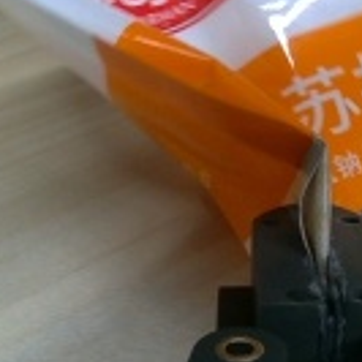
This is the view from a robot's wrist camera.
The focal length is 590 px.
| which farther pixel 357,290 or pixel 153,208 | pixel 153,208 |
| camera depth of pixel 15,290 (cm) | 13.0 |
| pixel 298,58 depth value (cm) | 13.3 |
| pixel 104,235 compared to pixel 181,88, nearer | pixel 181,88 |
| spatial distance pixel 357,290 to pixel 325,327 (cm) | 0.7 |
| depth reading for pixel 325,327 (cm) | 7.8 |
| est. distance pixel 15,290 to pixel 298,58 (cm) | 8.0 |
